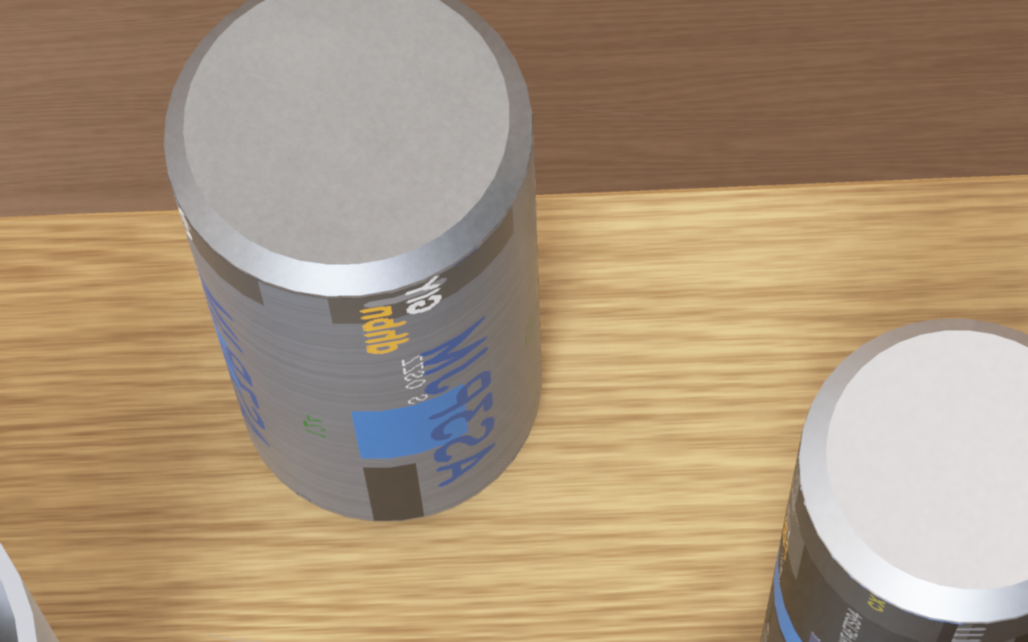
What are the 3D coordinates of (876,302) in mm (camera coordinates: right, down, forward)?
(80, -4, 586)

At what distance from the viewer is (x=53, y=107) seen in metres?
1.350

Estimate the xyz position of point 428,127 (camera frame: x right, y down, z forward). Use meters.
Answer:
(-0.015, -0.034, 0.468)

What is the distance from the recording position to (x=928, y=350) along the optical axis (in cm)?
43.4

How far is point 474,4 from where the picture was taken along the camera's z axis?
4.492 ft

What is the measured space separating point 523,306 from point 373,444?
0.042 metres

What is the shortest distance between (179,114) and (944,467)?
0.490 feet

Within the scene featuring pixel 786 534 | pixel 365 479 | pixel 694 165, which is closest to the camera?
pixel 786 534

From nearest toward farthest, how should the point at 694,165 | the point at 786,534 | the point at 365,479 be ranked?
the point at 786,534, the point at 365,479, the point at 694,165

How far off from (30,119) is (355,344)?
903 mm

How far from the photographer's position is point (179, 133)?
1.539 ft

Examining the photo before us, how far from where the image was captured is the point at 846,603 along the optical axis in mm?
435

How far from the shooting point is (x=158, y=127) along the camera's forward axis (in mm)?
1344

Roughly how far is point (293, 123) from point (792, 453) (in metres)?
0.156

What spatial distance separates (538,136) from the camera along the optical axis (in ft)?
4.384

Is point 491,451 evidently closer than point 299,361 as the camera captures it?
No

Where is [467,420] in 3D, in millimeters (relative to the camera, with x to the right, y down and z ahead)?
(-9, 20, 525)

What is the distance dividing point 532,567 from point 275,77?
139mm

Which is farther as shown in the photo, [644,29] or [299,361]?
[644,29]

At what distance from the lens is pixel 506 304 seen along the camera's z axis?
0.496 meters

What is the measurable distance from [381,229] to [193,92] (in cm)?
4.4

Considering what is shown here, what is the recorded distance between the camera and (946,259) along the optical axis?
0.589 metres

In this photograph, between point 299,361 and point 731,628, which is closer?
point 299,361
